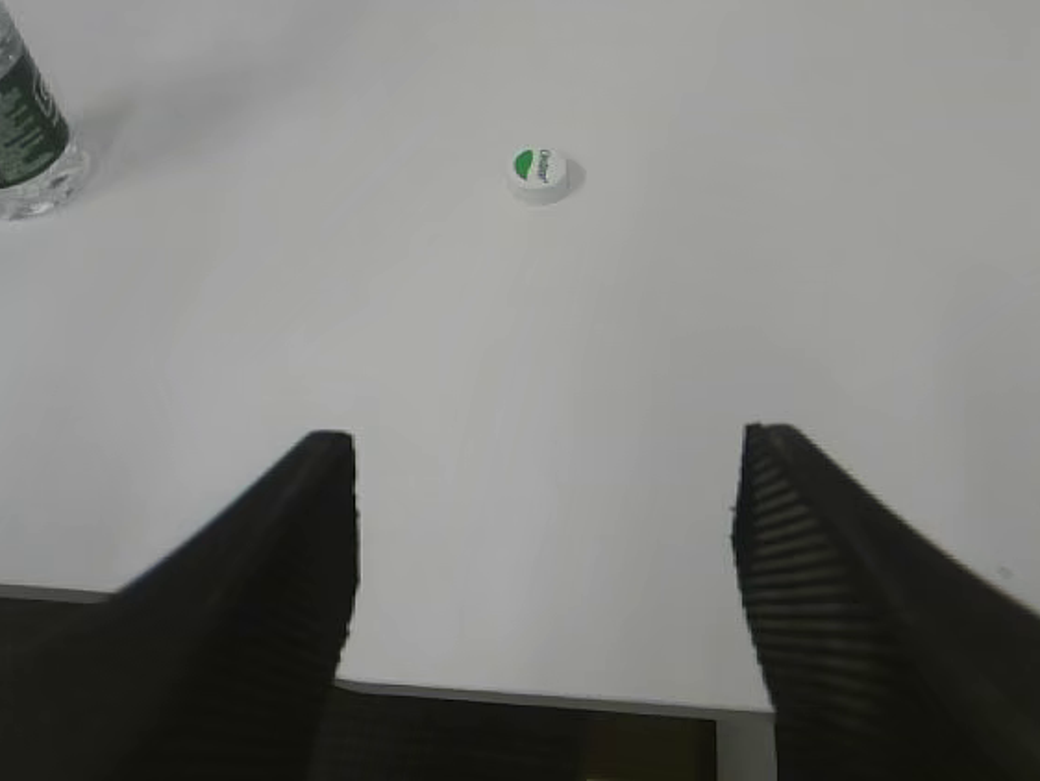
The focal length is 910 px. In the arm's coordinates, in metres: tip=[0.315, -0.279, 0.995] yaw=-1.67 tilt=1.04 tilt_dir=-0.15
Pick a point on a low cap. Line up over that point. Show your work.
Low cap: at (541, 176)
Spot straight below the gripper: (495, 772)
Error right in the image ≈ 0.018 m
Error up in the image ≈ 0.263 m
Image right, in the arm's axes = (cos(yaw), sin(yaw)) = (cos(-1.67), sin(-1.67)) = (-0.099, -0.995)
Image up, in the arm's axes = (-sin(yaw), cos(yaw)) = (0.995, -0.099)
Move = error right × image right + error up × image up = 0.018 × (-0.099, -0.995) + 0.263 × (0.995, -0.099) = (0.260, -0.044) m
Target = tip + move = (0.315, -0.279) + (0.260, -0.044) = (0.575, -0.323) m
Length of the move = √(0.260² + (-0.044)²) = 0.264 m
Lined up before moving (within 0.02 m)? 0.264 ≥ 0.02, so no
